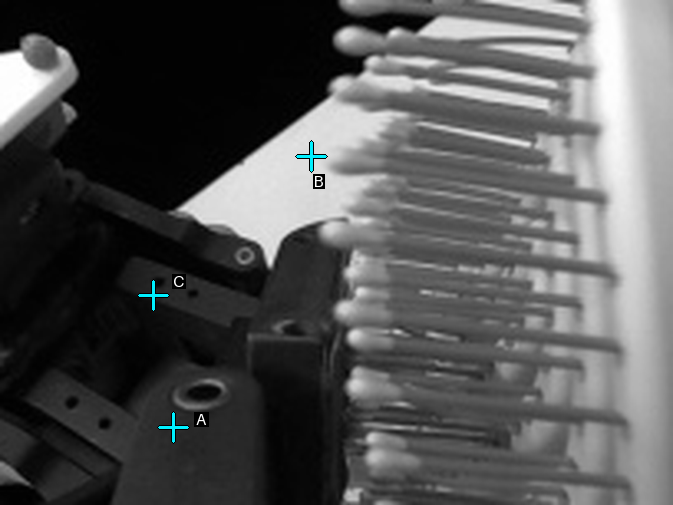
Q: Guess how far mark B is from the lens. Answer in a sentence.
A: The depth of mark B is 43.5 centimeters.
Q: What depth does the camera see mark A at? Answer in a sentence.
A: Mark A sits 7.0 centimeters from the camera.
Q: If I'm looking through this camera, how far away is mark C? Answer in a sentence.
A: The depth of mark C is 18.5 centimeters.
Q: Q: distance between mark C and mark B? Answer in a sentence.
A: The distance separating mark C and mark B is roughly 26.1 centimeters.
